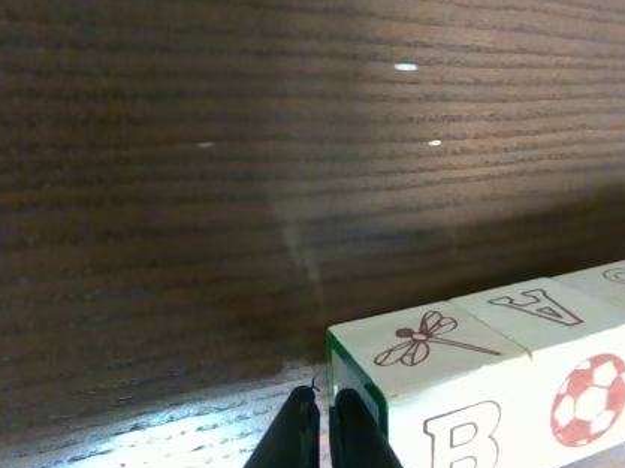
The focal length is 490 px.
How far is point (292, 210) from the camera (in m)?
0.10
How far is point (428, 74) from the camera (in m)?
0.10
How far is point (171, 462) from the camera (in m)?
0.10
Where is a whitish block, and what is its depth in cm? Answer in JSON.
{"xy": [583, 338], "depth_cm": 9.5}
